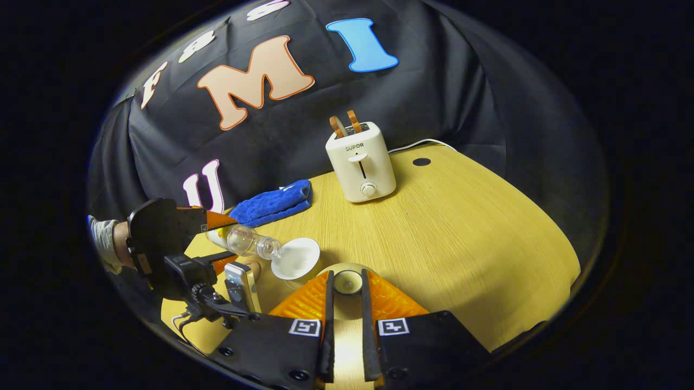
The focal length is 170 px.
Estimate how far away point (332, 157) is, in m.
0.354
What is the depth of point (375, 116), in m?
0.518
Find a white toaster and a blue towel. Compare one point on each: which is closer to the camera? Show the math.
White toaster: at (358, 152), depth: about 33.1 cm
Blue towel: at (271, 206), depth: about 49.7 cm
Depths: 33.1 < 49.7
Closer to the camera: white toaster
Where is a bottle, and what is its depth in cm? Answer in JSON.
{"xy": [237, 237], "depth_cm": 21.3}
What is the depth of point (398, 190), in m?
0.407
